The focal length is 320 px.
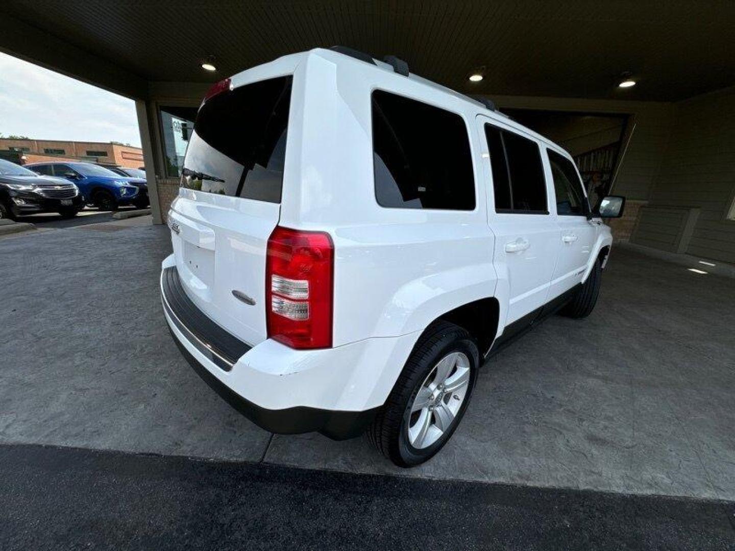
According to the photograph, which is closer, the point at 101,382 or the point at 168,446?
the point at 168,446

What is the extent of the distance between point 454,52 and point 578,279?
503 cm

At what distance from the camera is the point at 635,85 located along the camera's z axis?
7035 mm

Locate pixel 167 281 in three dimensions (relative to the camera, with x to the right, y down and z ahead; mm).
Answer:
(-1311, 39, 2074)

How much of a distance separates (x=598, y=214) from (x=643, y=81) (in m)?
5.86

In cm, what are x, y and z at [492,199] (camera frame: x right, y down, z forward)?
(70, -42, 177)

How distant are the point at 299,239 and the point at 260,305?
335mm

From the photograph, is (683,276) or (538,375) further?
(683,276)

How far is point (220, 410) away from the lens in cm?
208

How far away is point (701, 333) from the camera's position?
3.58 metres

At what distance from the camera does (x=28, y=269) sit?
15.5 ft

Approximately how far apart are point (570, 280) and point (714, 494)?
1.74 meters

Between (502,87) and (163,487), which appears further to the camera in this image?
(502,87)

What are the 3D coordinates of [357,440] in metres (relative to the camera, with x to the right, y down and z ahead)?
(-0.06, 1.01, 1.93)

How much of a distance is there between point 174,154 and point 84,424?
940 cm

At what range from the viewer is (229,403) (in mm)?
1363

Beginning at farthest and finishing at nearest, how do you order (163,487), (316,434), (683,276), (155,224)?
(155,224), (683,276), (316,434), (163,487)

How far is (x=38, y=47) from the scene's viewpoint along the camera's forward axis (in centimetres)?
574

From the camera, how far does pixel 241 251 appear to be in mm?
1251

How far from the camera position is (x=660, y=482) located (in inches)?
67.6

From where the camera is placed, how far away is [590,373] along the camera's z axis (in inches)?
107

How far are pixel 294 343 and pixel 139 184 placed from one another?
15.3 metres

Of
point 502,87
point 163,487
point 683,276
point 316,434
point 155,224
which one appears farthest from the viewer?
point 155,224
